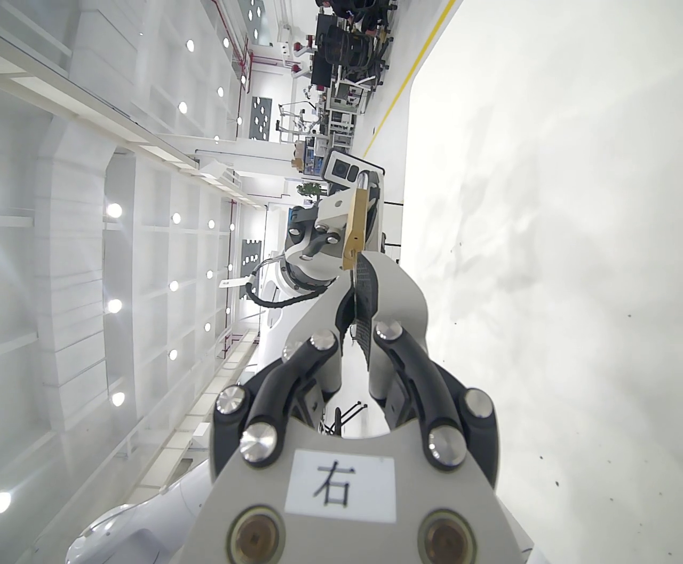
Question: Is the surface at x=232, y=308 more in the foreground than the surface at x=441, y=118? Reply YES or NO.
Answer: NO

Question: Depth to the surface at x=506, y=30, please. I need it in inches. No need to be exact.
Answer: 10 inches

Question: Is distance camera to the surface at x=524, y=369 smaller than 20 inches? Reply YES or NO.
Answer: YES

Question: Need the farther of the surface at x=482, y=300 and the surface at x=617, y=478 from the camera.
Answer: the surface at x=482, y=300

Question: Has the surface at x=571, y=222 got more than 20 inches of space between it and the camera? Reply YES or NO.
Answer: NO

